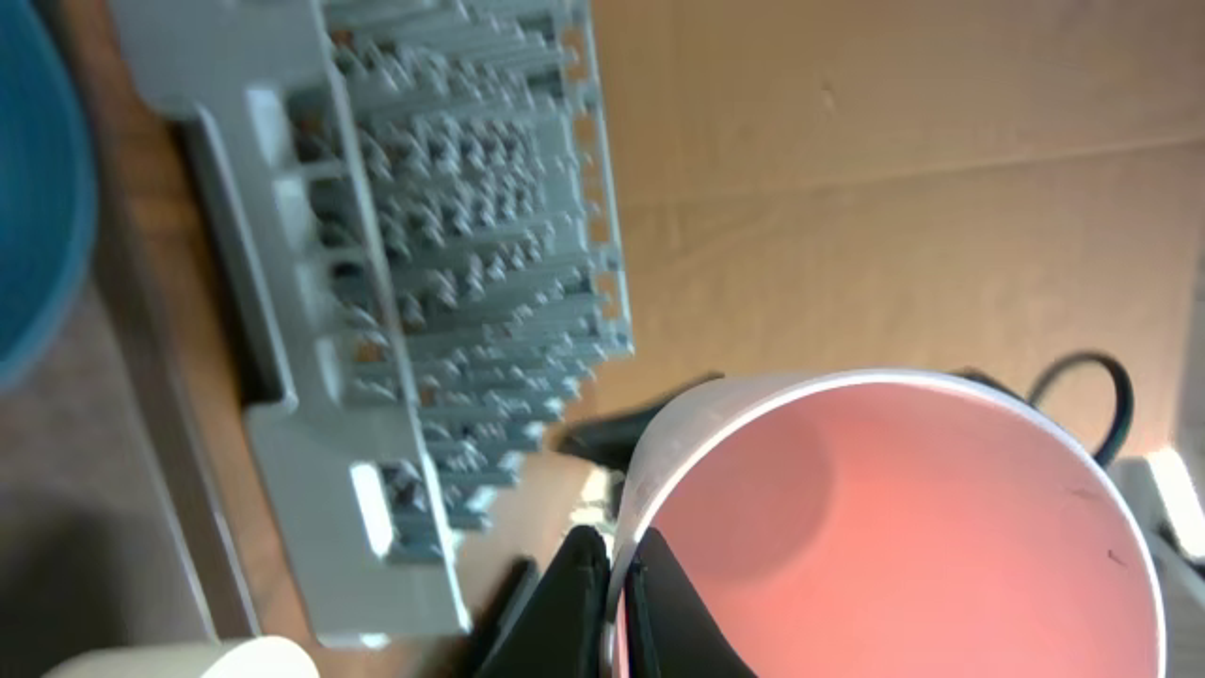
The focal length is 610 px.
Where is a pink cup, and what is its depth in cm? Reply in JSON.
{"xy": [897, 526], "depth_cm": 11.4}
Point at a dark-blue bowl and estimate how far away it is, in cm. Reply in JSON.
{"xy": [48, 170], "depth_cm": 19.9}
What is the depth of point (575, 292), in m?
0.713
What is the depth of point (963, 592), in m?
0.105
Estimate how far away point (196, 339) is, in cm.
29.9
